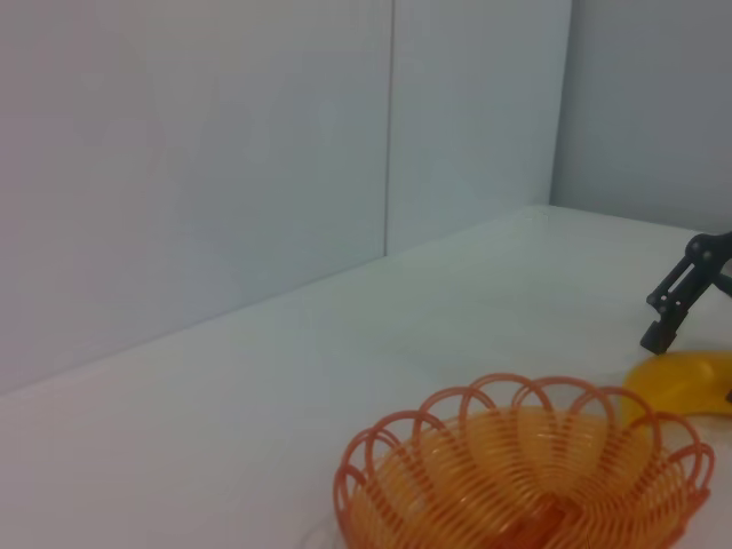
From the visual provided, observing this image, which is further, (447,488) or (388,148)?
(388,148)

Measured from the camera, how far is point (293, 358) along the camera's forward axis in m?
0.478

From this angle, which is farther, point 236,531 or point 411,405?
point 411,405

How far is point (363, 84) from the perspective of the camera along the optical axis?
1.920 feet

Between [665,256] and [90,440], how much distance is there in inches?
21.57

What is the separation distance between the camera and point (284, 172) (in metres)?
0.543

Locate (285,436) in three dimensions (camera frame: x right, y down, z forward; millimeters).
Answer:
(-41, 88, 388)

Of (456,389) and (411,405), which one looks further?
(411,405)

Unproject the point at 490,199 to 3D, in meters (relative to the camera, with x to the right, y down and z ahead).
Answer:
(0.149, -0.089, 0.792)

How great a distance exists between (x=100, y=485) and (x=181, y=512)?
50mm

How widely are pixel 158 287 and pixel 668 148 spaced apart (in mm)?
606

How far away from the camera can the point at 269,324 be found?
1.744ft

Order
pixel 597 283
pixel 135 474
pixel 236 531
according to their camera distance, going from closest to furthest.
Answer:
pixel 236 531
pixel 135 474
pixel 597 283

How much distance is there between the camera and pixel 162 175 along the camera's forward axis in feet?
1.518

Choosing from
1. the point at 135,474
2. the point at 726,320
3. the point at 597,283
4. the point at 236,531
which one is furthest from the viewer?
the point at 597,283

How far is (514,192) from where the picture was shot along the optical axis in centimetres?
83.0

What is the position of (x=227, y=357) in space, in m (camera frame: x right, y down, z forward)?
(-0.090, 0.055, 0.480)

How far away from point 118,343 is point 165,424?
98 mm

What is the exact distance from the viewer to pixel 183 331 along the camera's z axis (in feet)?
1.692

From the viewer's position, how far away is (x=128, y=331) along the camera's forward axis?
1.563ft

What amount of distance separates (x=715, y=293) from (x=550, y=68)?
1.150ft

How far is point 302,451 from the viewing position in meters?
0.375

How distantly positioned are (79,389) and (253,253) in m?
0.165
